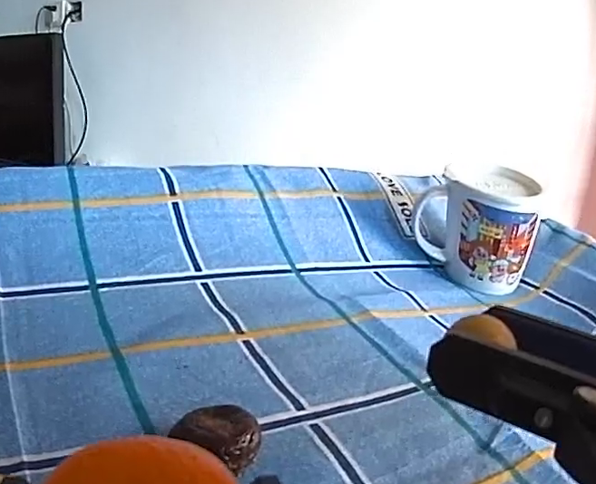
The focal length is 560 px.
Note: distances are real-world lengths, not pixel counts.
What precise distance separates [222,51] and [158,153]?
37.3 cm

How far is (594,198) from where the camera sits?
1088 mm

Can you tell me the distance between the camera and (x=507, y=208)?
1.459 ft

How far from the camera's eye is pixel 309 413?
269 mm

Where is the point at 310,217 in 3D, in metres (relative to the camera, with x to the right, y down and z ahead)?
(0.011, -0.022, 0.483)

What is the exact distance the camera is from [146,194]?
1.403ft

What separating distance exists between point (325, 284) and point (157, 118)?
125.9cm

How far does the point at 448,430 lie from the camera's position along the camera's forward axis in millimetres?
271

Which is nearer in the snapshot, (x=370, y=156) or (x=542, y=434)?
(x=542, y=434)

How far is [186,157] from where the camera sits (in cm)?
154.1

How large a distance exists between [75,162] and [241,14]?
0.724 metres

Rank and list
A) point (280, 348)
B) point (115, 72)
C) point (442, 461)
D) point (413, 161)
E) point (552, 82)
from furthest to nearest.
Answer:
point (115, 72), point (413, 161), point (552, 82), point (280, 348), point (442, 461)

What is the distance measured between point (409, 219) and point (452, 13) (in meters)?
0.806

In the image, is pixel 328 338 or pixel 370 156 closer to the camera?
pixel 328 338

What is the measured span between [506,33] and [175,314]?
1.058m

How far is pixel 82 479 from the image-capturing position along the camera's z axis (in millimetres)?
85

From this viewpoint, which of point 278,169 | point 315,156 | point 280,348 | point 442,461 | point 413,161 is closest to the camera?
point 442,461

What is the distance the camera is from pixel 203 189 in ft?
1.483

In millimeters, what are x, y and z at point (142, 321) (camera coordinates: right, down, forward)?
(-95, 48, 327)

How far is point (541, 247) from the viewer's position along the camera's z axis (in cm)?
52.6

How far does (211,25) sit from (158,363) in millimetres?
1294

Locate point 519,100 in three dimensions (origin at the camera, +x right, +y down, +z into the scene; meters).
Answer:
(0.494, -0.318, 1.121)

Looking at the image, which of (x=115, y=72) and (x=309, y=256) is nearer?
(x=309, y=256)
